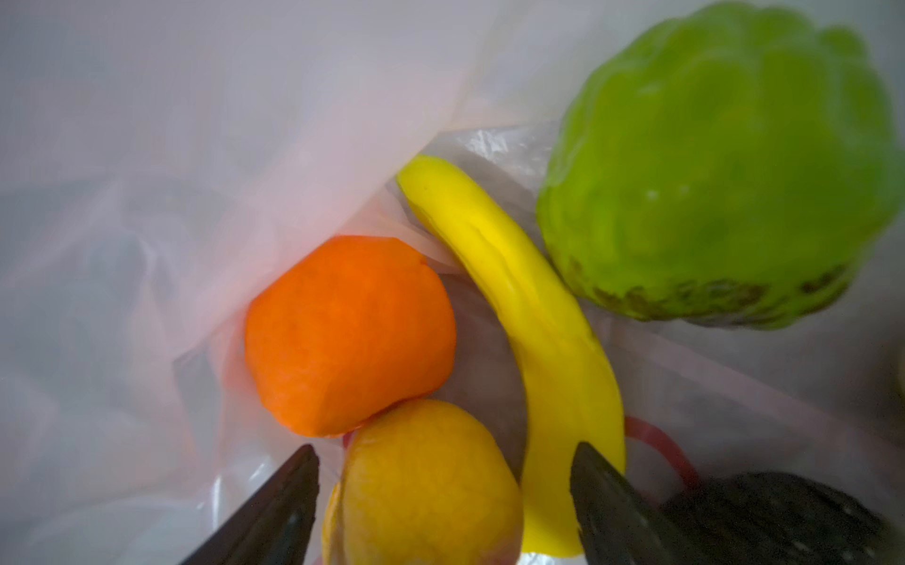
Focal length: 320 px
### Toward the banana at [529, 302] in the image: is the bumpy green fruit at [720, 161] moved up or down?
Down

### Keeping the gripper fixed, which way in the image must the banana at [529, 302] be moved to line up with it: left or right?
Left

### Relative to the orange tangerine at [348, 332], is the banana at [529, 302] on the left or the right in the image?
Right

### does moving the bumpy green fruit at [720, 161] to the orange tangerine at [348, 332] mean bringing it closer to the camera or farther from the camera?
Farther

### In this photo, would you say the yellow fruit at [425, 484] is down or up from the orange tangerine at [348, 332]?
Down

### Which way along the image's horizontal axis does the bumpy green fruit at [720, 161] need to go to meet the banana at [529, 302]? Reply with left or right.
Left

### With the yellow fruit at [425, 484] as reference, answer right or left: where is the bumpy green fruit at [720, 161] in the image?
Right

